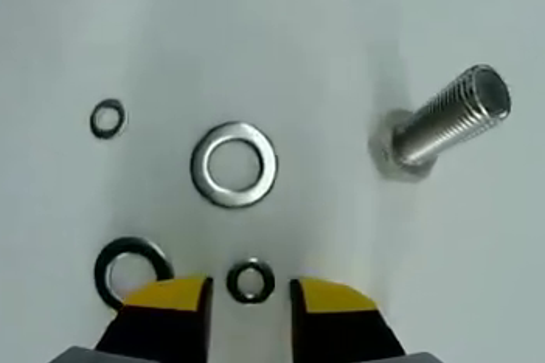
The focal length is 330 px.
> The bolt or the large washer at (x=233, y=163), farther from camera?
The large washer.
